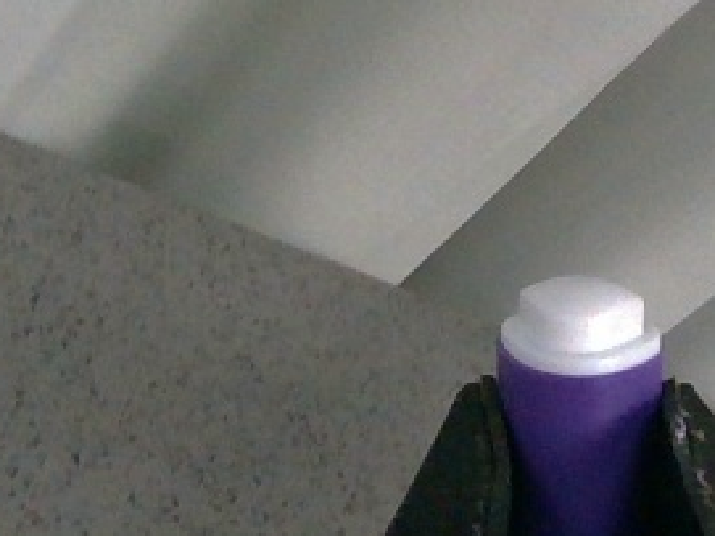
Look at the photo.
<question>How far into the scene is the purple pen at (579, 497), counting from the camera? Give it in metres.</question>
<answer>0.089 m</answer>
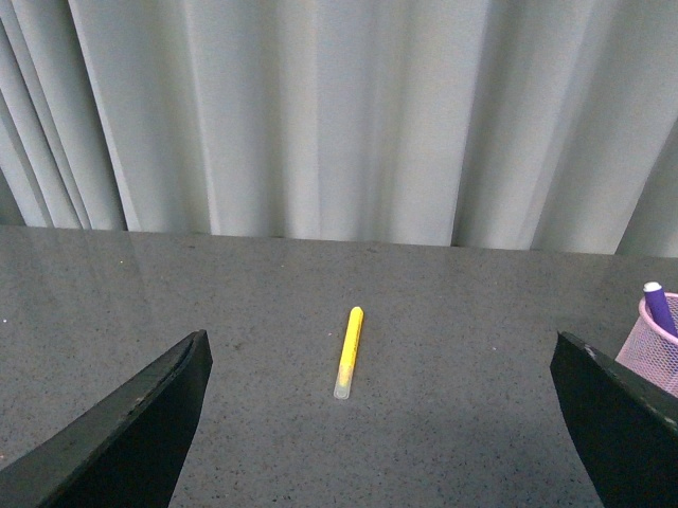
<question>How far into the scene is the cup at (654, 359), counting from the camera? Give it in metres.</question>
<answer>0.393 m</answer>
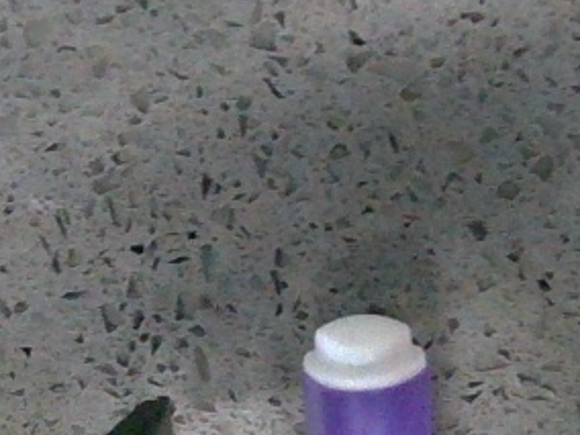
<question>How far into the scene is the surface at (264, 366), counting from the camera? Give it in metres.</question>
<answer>0.107 m</answer>
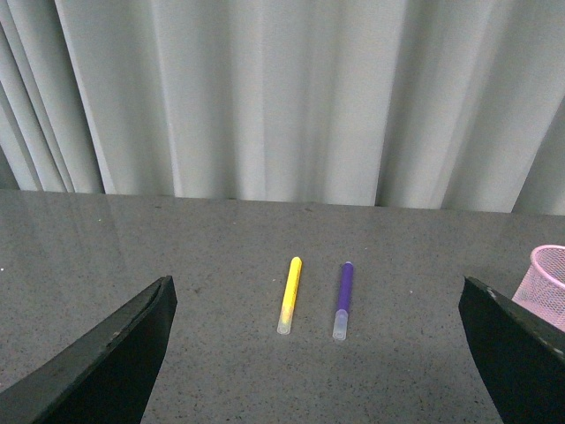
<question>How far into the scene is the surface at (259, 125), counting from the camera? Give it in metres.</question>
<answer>0.597 m</answer>
